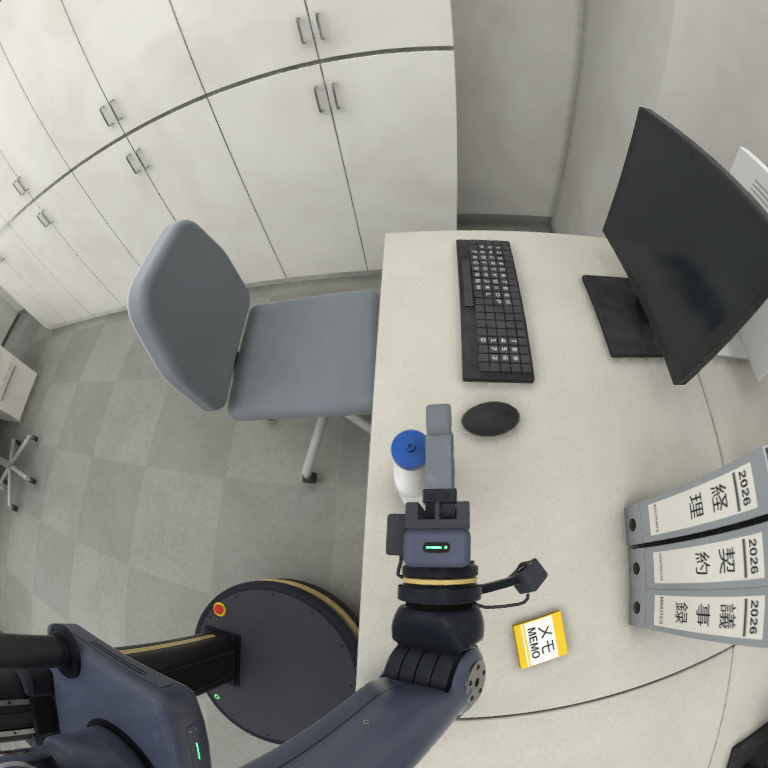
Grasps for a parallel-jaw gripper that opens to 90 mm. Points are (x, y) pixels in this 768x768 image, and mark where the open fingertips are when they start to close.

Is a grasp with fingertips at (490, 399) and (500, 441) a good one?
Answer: Yes

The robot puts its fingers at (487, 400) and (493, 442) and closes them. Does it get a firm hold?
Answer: Yes

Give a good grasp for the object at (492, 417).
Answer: [[482, 398], [491, 444]]

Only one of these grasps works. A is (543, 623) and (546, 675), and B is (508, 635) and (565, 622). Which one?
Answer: B

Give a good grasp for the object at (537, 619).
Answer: [[510, 647], [566, 629]]

